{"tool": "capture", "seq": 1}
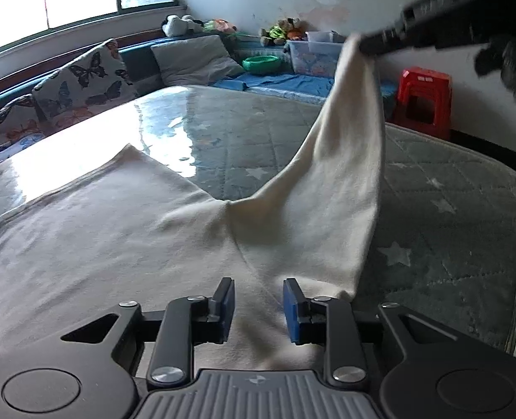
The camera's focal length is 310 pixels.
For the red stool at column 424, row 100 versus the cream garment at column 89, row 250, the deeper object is the red stool.
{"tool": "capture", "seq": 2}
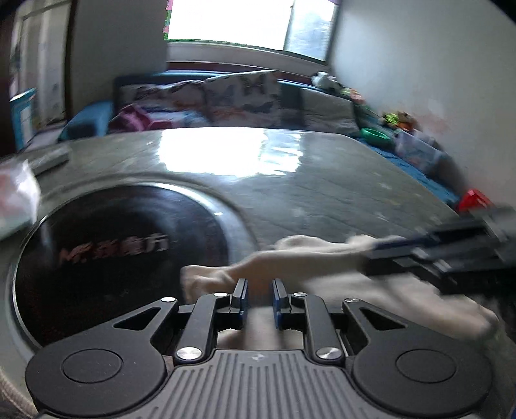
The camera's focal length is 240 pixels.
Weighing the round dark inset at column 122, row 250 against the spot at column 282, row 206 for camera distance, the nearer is the round dark inset at column 122, row 250.
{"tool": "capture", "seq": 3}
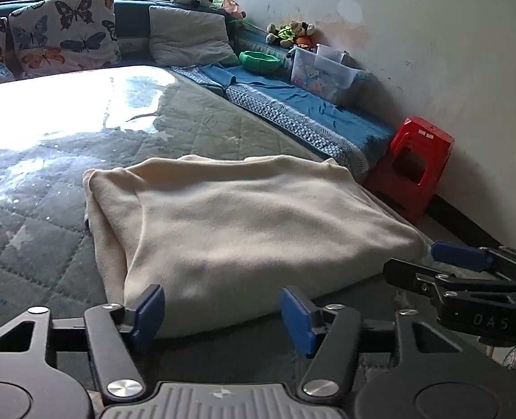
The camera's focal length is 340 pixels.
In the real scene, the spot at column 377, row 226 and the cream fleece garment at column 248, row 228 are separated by 12.9 cm, point to point.
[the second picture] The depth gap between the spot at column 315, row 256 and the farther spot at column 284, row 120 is 174.5 cm.
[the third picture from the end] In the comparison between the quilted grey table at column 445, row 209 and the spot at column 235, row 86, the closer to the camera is the quilted grey table at column 445, row 209.
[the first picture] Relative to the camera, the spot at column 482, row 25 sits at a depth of 13.9 cm.
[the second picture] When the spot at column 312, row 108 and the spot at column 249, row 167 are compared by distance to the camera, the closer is the spot at column 249, row 167.
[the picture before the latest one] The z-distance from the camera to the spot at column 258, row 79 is 160.2 cm.
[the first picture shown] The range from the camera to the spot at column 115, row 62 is 163.1 cm.
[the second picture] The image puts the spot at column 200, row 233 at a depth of 23.7 cm.
